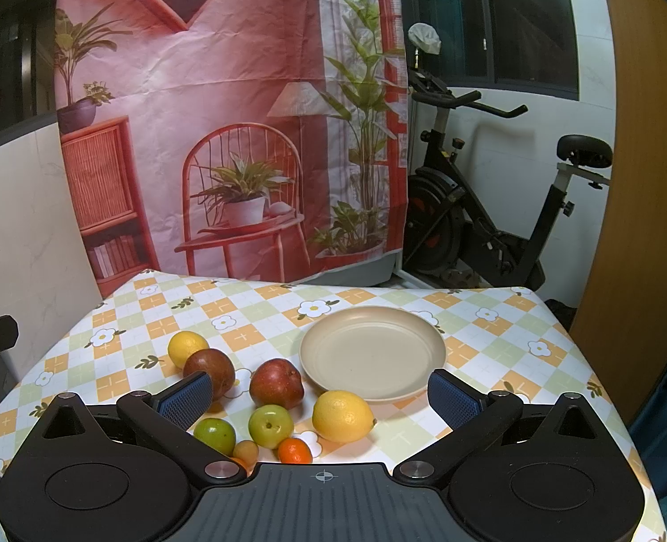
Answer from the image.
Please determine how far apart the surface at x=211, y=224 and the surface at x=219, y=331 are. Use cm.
It's about 58.4 cm.
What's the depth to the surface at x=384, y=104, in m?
About 1.190 m from the camera.
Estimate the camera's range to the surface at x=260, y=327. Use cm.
The camera is 52.3 cm from the surface at x=260, y=327.
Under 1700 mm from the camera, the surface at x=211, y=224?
Yes.
